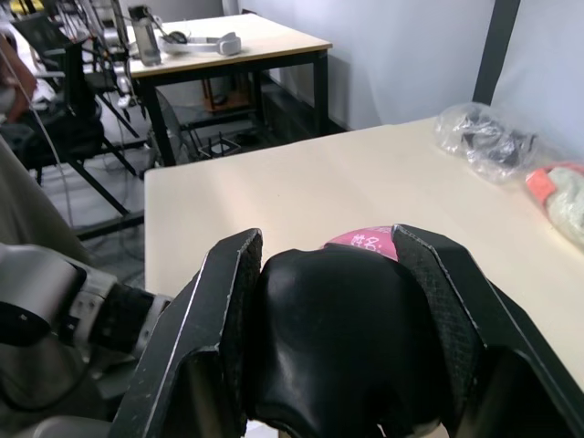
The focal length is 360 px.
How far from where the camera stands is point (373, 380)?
6.2cm

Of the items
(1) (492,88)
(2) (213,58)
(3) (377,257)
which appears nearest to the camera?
(3) (377,257)

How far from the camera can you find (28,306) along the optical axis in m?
0.287

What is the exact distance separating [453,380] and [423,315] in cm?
1.3

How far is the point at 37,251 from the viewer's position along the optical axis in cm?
31.3

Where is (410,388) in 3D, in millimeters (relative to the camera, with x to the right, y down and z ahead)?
(22, 31, 63)

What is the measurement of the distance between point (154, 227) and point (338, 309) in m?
0.605

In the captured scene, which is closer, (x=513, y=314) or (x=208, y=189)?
(x=513, y=314)

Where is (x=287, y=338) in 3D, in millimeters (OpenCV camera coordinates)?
(0, 23, 68)

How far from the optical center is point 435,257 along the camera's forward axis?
72mm

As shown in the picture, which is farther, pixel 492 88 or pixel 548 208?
pixel 492 88

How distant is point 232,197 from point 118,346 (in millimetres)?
399

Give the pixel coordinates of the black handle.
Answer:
(342, 339)

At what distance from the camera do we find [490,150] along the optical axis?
0.678m

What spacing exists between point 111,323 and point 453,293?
0.326 metres

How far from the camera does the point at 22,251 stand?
306mm

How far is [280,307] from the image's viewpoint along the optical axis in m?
0.073

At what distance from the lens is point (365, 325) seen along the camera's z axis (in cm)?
6.9
